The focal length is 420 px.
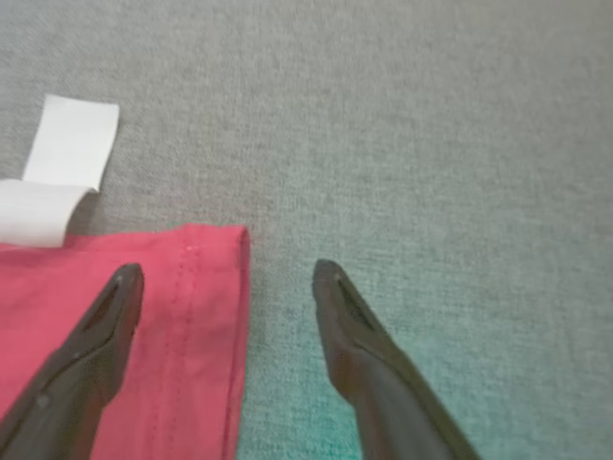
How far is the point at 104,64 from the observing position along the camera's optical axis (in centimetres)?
14.6

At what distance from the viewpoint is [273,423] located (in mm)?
107

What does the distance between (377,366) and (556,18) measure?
0.20m

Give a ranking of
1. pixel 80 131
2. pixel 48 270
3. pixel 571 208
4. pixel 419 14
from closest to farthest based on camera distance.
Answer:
pixel 48 270 → pixel 80 131 → pixel 571 208 → pixel 419 14

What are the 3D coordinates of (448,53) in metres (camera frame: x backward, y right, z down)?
(-0.179, 0.055, -0.069)

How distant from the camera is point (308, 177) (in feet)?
0.46

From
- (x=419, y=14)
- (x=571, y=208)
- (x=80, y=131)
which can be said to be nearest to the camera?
(x=80, y=131)

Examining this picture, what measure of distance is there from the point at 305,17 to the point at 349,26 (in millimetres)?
18

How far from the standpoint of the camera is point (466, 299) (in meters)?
0.13

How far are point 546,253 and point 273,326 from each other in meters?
0.09

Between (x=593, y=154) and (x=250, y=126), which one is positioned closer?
(x=250, y=126)

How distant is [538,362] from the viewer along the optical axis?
0.13 meters

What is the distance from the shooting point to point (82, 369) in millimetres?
68

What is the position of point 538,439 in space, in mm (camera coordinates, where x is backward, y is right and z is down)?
(-123, 61, 56)

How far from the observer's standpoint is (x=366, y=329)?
0.09 metres

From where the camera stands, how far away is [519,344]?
0.13 metres

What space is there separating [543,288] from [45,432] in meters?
0.14

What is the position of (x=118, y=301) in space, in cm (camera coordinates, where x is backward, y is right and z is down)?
(-8.5, -4.0, 1.6)

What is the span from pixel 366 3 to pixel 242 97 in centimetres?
7.7

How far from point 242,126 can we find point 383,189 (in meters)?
0.05

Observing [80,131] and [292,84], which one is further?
[292,84]

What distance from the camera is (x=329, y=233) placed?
13.4 centimetres

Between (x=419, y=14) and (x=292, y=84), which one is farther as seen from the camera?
(x=419, y=14)
